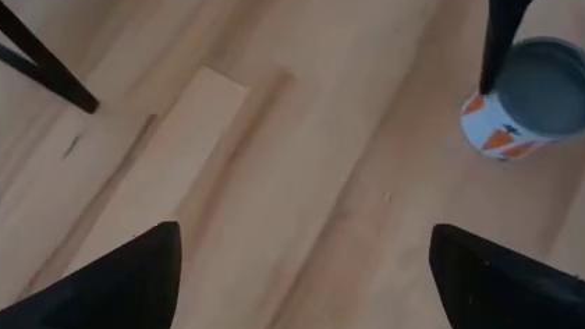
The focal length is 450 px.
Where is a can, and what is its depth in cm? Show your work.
Pixel: (542, 106)
Edges: (500, 74), (572, 137)
Apparent size = √((572 - 500)² + (137 - 74)²) = 96 px
Actual size ≈ 5.5 cm
Depth = focal length · actual size / apparent size = 450 · 5.5 / 96 = 25.8 cm
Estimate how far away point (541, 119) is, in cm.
26.6
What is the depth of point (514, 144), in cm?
28.4
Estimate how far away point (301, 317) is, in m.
0.295
